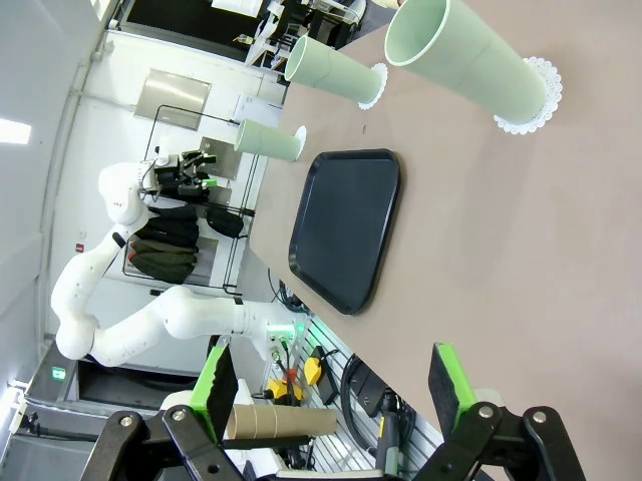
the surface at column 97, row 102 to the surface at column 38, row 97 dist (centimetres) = 100
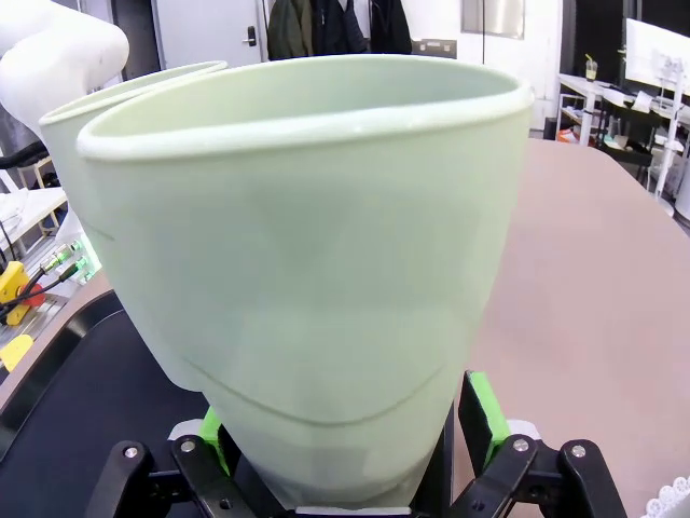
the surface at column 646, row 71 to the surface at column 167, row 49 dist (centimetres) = 431
